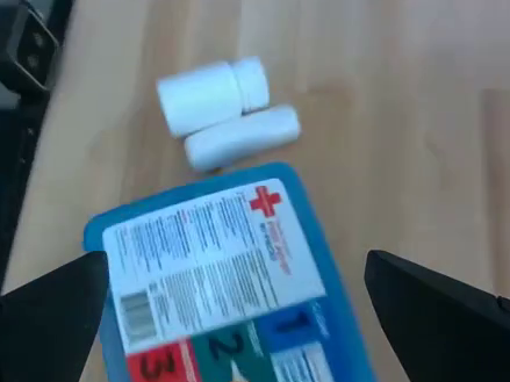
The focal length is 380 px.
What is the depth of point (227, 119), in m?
0.253
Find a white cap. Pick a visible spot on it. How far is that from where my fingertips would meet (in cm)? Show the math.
Where the fingertips would meet: at (248, 274), depth ≈ 10.9 cm
White cap: at (249, 69), depth ≈ 24.7 cm
Ahead = object depth - fingertip depth = 24.7 - 10.9 = 13.8 cm
Right of the fingertips ≈ 1.4 cm
Down from the fingertips ≈ -11.1 cm
Total distance = sqrt(ahead^2 + right^2 + down^2) = sqrt(13.8^2 + 1.4^2 + (-11.1)^2) = 17.8 cm
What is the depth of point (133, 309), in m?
0.202
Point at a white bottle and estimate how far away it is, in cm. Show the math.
Pixel: (217, 92)
Edges: (163, 110), (264, 76)
Size in the image = sqrt((264 - 163)^2 + (110 - 76)^2) = 107 px
Actual size ≈ 7.0 cm
Distance = focal length * actual size / size in the image = 380 * 7.0 / 107 = 24.9 cm
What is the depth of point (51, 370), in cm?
7.6
